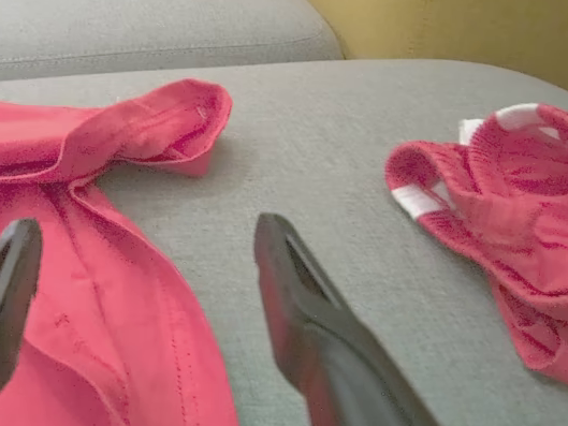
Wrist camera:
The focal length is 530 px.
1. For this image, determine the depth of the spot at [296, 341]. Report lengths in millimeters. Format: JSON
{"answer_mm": 88}
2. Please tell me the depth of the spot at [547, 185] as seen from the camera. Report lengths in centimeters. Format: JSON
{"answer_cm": 26.7}
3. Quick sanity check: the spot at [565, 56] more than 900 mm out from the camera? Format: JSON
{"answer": false}
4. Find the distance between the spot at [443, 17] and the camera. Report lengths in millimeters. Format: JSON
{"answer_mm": 568}
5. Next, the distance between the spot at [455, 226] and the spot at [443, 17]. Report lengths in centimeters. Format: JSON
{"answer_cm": 38.3}
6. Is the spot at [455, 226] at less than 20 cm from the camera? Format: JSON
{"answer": false}
